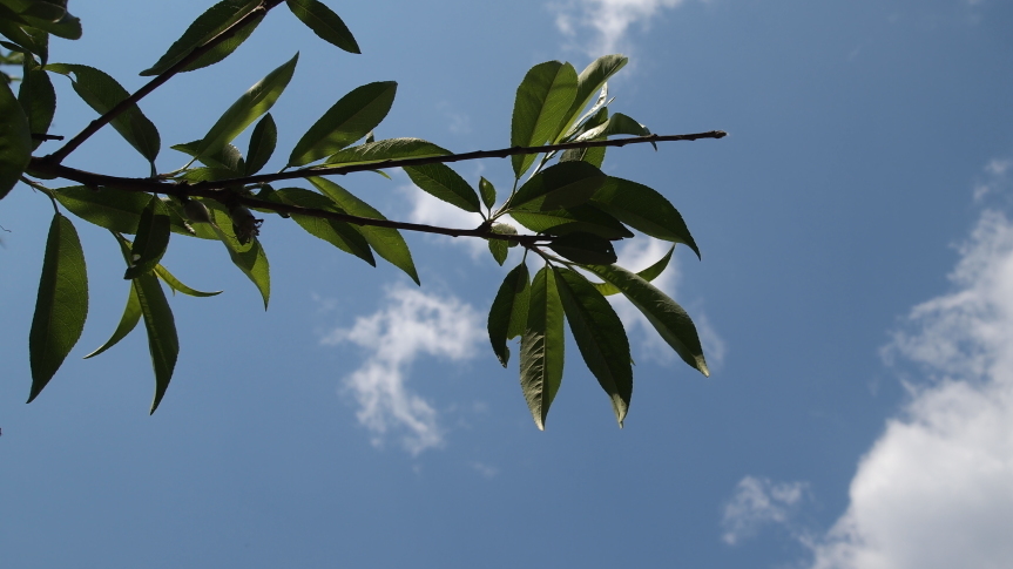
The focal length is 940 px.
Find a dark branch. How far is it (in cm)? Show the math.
Pixel: (451, 156)
Endpoints: (188, 184), (724, 134)
Size in the image = √((724 - 188)² + (184 - 134)²) = 538 px
Actual size ≈ 24.7 cm
Distance = focal length · actual size / size in the image = 940 · 24.7 / 538 = 43.2 cm
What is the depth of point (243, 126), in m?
0.487
